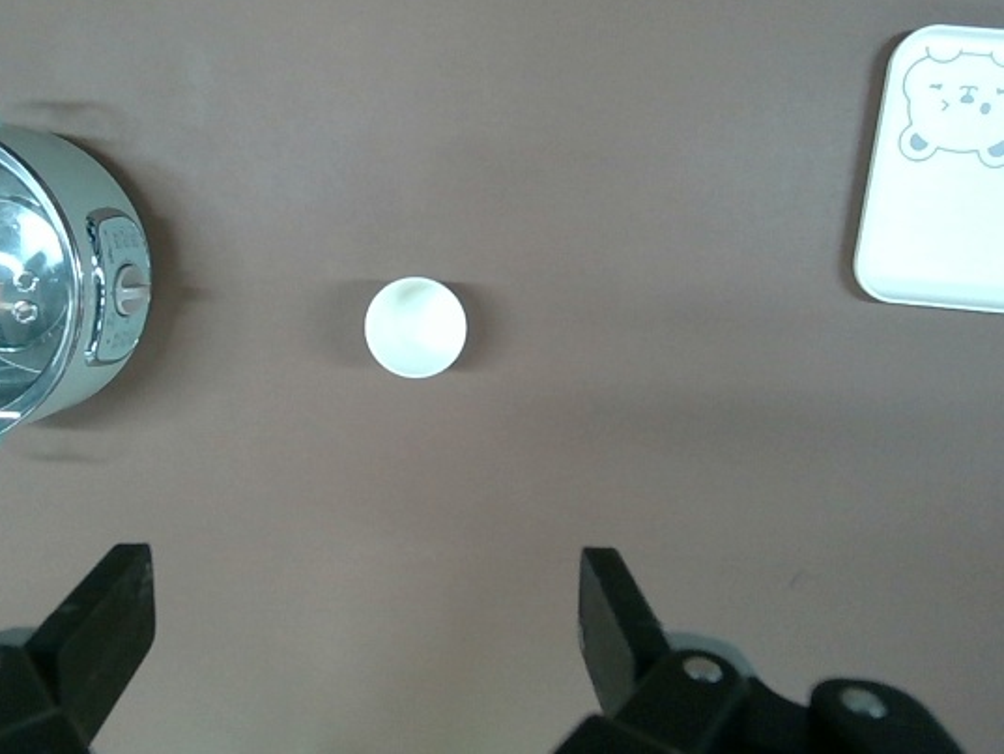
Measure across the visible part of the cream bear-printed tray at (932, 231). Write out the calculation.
Real size ≈ 22.3 cm
Edges: (929, 27), (929, 305)
Size in pixels = 305 − 27 = 278 px
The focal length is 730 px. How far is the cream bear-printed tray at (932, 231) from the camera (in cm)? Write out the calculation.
Distance from the camera = focal length × real size ÷ size in pixels = 730 × 22.3 ÷ 278 = 58.6 cm
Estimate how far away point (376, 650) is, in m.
0.677
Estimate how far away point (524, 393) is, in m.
0.635
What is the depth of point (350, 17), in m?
0.603
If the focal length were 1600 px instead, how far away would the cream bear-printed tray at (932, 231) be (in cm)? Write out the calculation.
Distance from the camera = focal length × real size ÷ size in pixels = 1600 × 22.3 ÷ 278 = 128.3 cm
